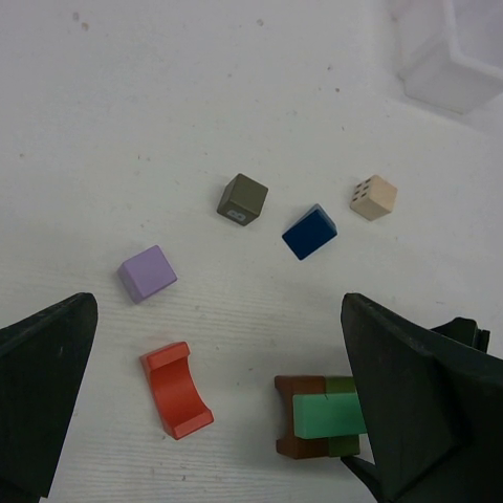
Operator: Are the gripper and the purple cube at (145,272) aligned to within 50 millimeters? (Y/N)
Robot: N
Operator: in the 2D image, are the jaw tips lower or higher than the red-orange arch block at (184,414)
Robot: higher
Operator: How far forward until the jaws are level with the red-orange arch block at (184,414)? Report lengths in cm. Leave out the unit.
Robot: 2.6
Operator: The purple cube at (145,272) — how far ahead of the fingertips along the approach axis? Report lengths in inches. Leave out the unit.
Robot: 4.0
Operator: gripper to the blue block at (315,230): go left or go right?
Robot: right
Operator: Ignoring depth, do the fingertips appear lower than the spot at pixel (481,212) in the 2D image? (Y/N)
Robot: Y
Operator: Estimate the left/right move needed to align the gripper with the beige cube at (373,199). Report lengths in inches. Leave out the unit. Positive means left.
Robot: -5.5
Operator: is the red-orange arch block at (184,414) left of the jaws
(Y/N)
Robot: Y
